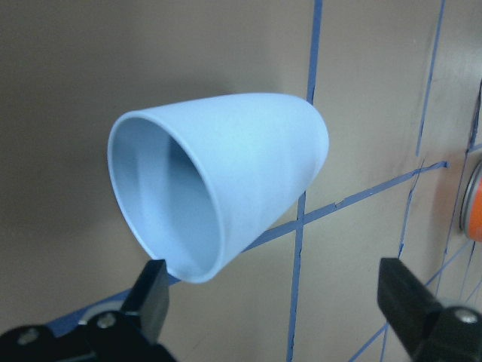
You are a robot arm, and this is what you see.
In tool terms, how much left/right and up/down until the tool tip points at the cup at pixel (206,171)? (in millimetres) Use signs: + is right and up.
-26, 47
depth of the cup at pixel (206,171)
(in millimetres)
131
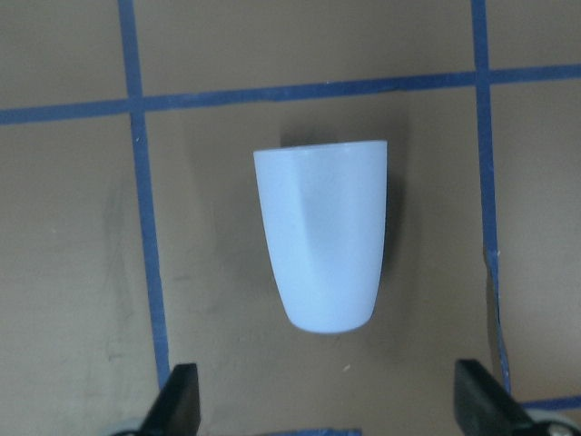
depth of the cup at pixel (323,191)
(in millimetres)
225
